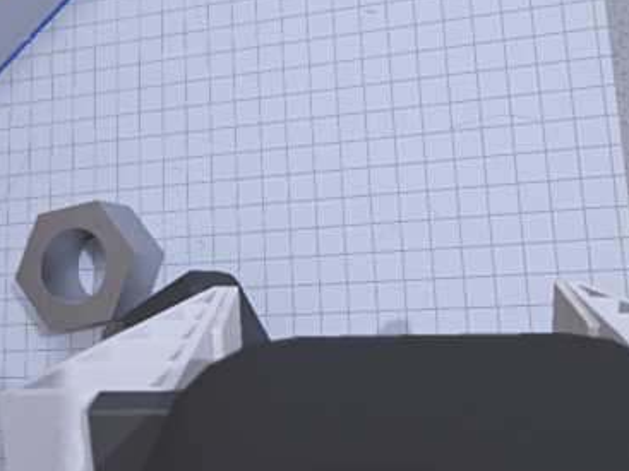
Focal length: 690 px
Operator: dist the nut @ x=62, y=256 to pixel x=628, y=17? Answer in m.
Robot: Estimated: 0.198 m.
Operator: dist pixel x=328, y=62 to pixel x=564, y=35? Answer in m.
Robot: Estimated: 0.075 m.
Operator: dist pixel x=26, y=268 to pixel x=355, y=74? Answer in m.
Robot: Estimated: 0.125 m.
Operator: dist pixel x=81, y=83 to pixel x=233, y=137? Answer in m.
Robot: Estimated: 0.065 m.
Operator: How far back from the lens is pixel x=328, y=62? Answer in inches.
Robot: Pixel x=328, y=62 sits about 8.9 in away.
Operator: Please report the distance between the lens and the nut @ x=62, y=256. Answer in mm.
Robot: Close to 239 mm.
